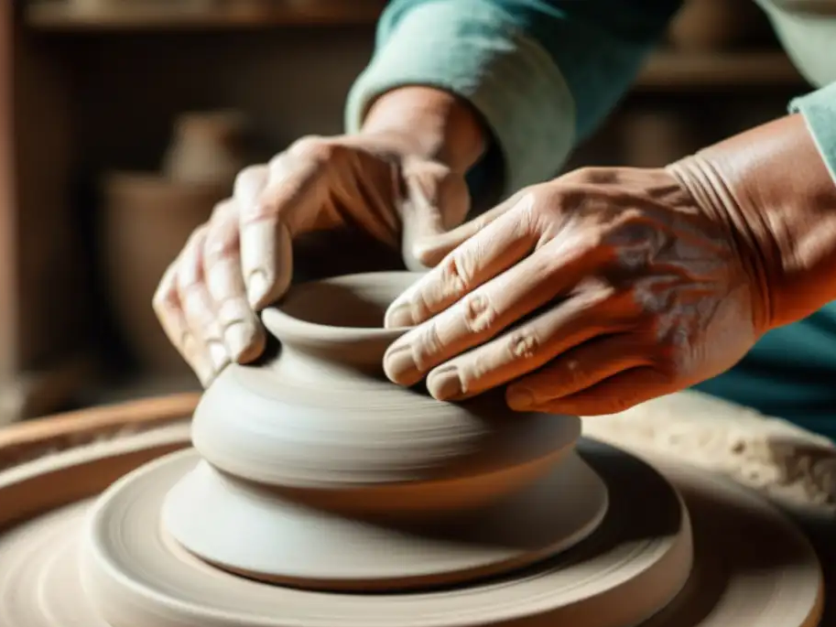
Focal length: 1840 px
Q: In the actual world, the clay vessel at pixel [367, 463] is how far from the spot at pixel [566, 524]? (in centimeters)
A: 8.9 cm.
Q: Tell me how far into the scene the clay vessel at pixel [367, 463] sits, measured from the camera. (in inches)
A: 28.1 in.
